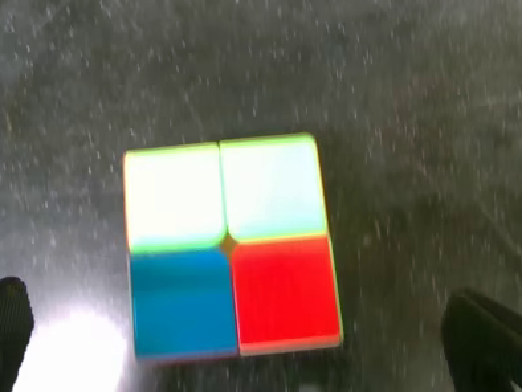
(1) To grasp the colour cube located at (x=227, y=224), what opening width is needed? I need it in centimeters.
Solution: 4.9 centimeters
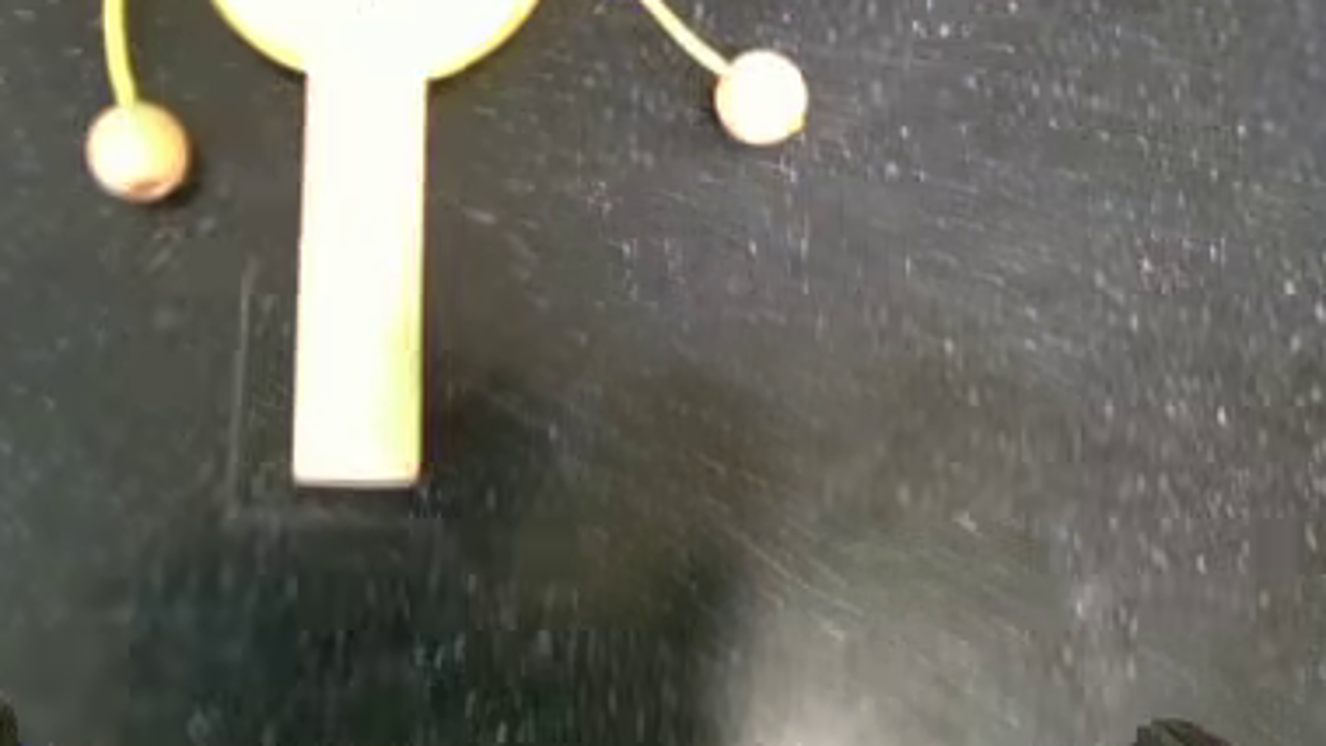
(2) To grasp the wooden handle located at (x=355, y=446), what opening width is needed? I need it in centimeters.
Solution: 1.4 centimeters
